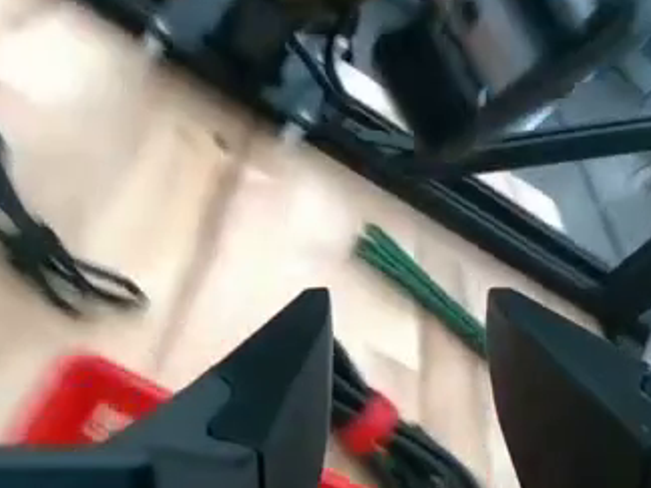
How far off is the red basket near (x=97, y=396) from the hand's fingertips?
about 11.3cm

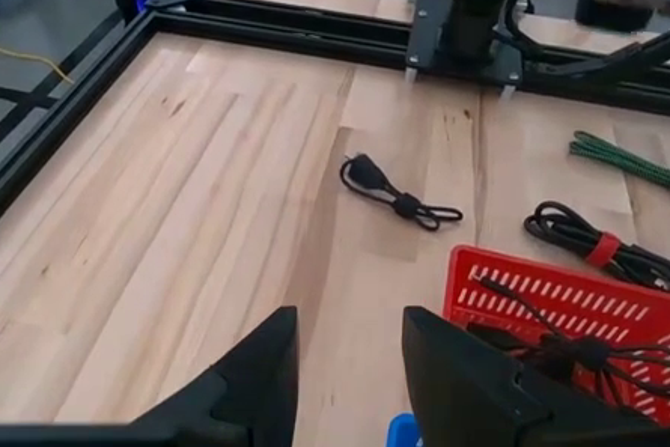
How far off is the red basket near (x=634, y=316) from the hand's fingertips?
about 29.2cm

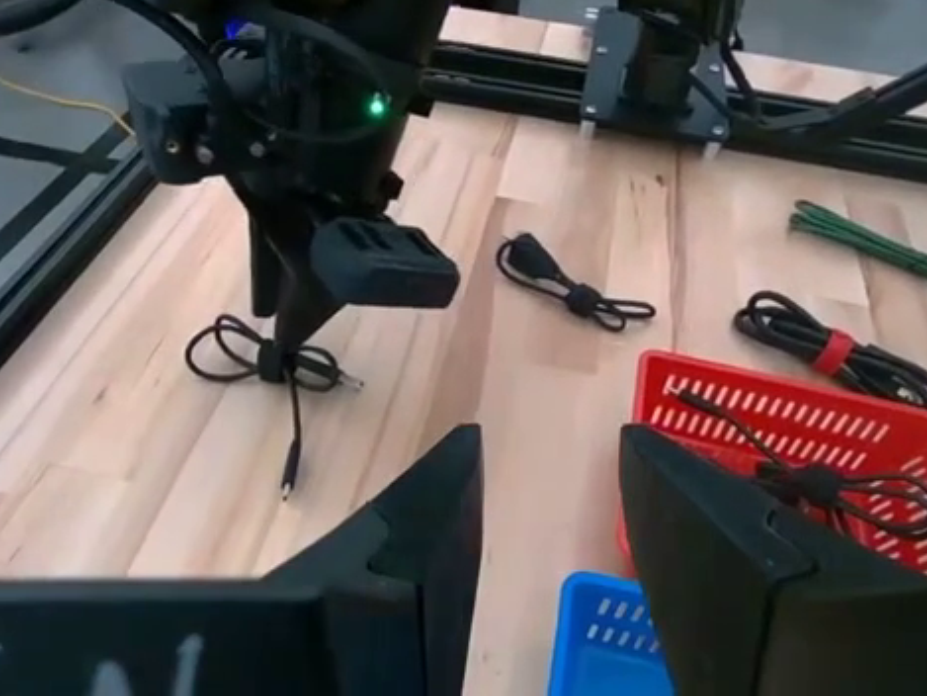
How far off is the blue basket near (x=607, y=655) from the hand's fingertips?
about 22.1cm

